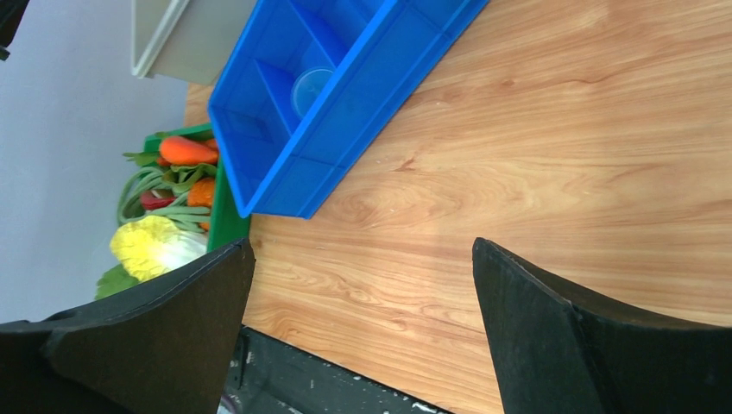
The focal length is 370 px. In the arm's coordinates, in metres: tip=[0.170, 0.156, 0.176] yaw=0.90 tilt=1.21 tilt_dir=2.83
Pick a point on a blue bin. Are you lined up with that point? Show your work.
Blue bin: pixel (380, 40)
Going straight down, the gripper lands at: (516, 259)
Error right in the picture ≈ -0.063 m
Error up in the picture ≈ 0.171 m
Picture right, in the arm's axes = (cos(yaw), sin(yaw)) = (cos(0.90), sin(0.90)) = (0.622, 0.783)
Picture up, in the arm's axes = (-sin(yaw), cos(yaw)) = (-0.783, 0.622)
Move = error right × picture right + error up × picture up = -0.063 × (0.622, 0.783) + 0.171 × (-0.783, 0.622) = (-0.173, 0.057) m
New position = tip + move = (0.170, 0.156) + (-0.173, 0.057) = (-0.003, 0.213) m
Length of the move = √((-0.173)² + 0.057²) = 0.182 m
Lined up (within 0.02 m)? 0.182 ≥ 0.02, so no
